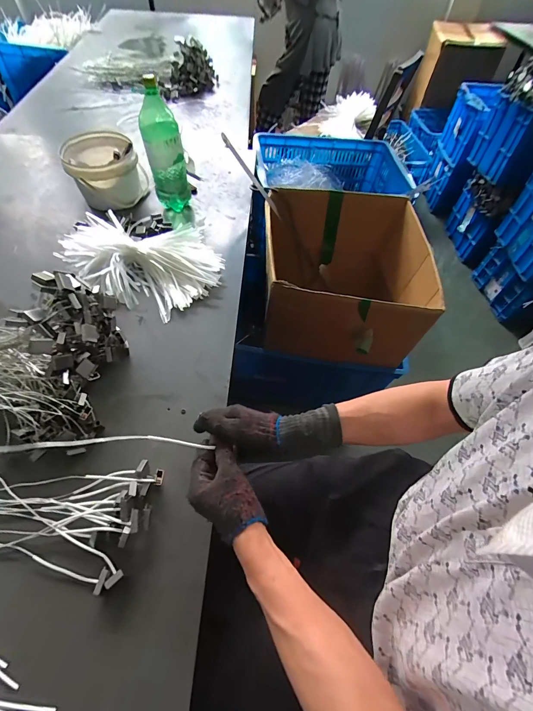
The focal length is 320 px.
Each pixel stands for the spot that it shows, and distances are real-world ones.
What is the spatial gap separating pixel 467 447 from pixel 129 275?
80.0cm

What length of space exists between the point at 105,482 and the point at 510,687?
21.75 inches

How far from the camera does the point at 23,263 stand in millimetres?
890

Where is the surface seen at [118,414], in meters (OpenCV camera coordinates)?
(-0.292, 0.116, 0.628)

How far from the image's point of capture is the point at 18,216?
105.5cm

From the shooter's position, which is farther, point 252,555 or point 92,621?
point 92,621

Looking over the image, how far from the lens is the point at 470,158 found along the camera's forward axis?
2.199m

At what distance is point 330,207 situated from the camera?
1.137m

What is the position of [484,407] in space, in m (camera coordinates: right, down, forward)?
(0.249, 0.060, 0.364)

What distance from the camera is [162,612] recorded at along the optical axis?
0.489 m

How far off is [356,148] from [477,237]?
46.09 inches

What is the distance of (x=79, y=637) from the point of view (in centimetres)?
46.4

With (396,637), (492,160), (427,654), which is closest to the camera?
(427,654)

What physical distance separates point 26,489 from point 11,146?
1.383 metres

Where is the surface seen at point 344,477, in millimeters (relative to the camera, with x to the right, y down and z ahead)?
(134, 210, 549)

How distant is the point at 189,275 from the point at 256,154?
0.774 m

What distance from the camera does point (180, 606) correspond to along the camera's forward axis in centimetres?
50.1

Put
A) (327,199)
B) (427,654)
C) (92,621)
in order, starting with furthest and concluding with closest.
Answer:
1. (327,199)
2. (92,621)
3. (427,654)

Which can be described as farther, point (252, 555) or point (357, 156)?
point (357, 156)

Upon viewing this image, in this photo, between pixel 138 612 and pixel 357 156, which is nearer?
pixel 138 612

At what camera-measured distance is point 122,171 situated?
0.931 meters

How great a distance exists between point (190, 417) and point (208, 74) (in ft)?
6.612

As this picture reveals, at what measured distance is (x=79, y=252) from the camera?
779mm
